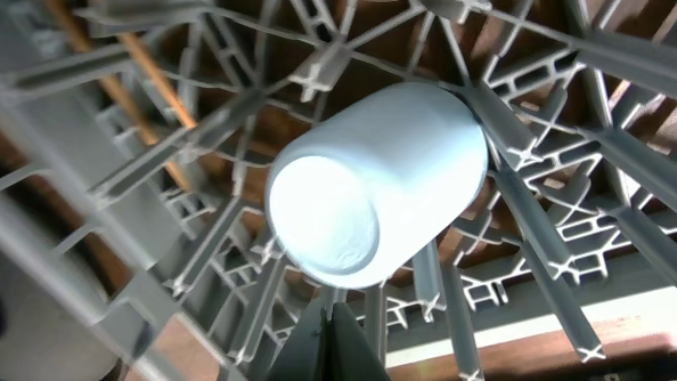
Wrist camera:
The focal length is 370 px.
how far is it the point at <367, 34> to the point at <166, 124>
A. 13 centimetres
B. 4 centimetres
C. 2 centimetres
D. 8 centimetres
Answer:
A
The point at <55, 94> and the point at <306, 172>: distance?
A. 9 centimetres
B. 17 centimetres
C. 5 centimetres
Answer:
B
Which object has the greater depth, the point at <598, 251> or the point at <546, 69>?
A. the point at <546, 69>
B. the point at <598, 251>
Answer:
B
